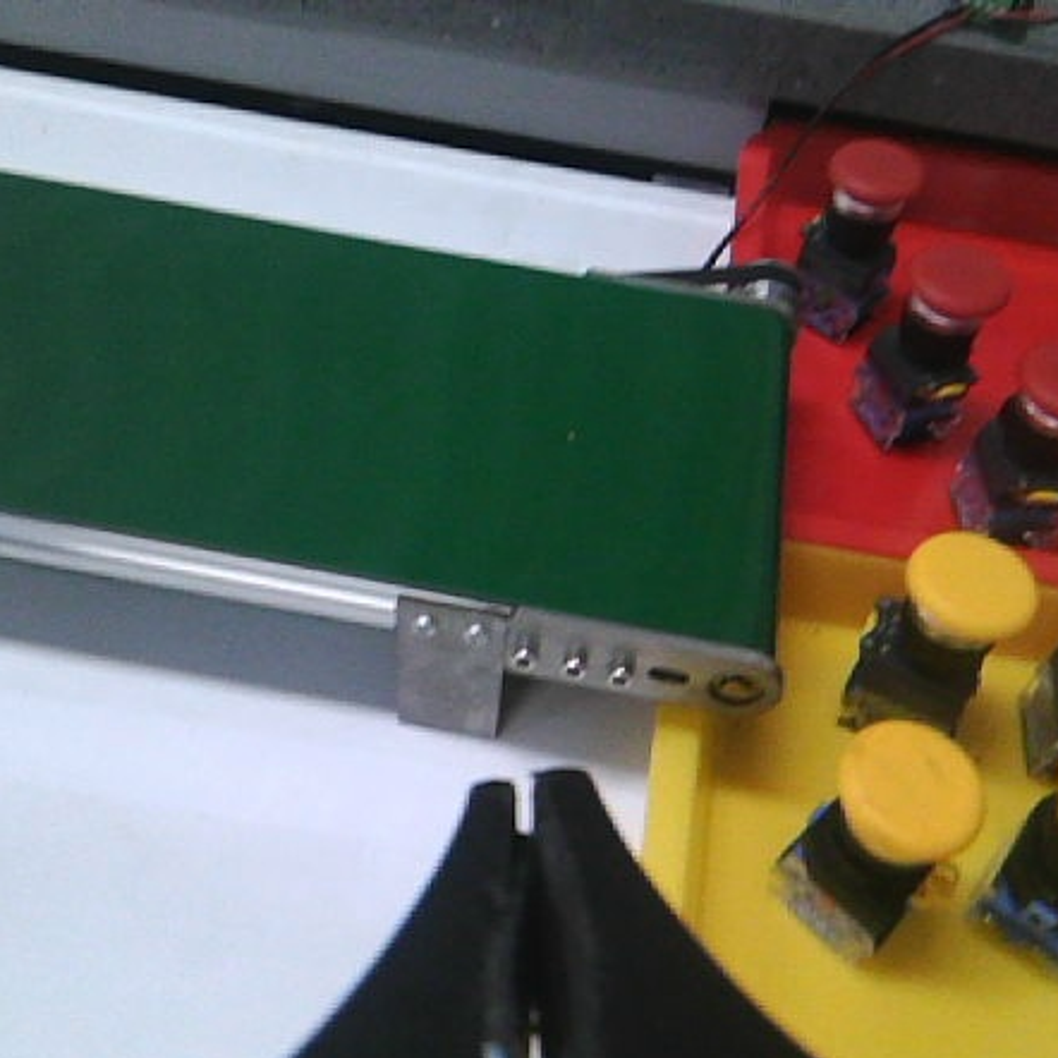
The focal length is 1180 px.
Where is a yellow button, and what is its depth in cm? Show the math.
Position in the image: (908, 788)
Endpoints: (841, 793), (982, 793)
Size in pixels = 982 - 841 = 141 px
Physical size ≈ 3.7 cm
Distance from the camera = focal length · physical size / size in pixels = 1180 · 3.7 / 141 = 31.0 cm
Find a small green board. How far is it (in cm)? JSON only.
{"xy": [53, 353], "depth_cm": 38.7}
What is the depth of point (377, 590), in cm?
34.3
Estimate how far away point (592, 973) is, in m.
0.079
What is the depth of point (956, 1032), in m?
0.343
